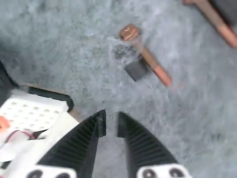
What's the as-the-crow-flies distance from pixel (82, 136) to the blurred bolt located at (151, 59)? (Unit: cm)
roughly 10.5 cm
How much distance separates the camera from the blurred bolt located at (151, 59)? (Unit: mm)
The depth is 169 mm.
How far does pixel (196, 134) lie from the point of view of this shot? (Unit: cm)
Looks like 20.8 cm.
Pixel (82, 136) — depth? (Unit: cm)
Maybe 10.0 cm.
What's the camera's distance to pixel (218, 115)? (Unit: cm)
19.8 cm, roughly.
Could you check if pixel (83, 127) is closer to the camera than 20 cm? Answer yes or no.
Yes
